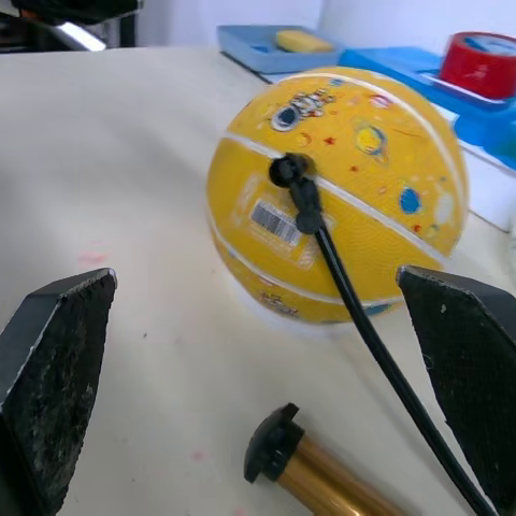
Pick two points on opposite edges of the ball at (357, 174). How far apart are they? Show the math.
Physical size ~ 15.7 cm
Opposite edges: (235, 275), (436, 110)
Size in pixels = sqrt((436 - 235)**2 + (275 - 110)**2) = 260 px
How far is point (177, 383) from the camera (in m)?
0.270
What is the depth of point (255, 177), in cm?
24.0
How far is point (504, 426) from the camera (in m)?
0.066
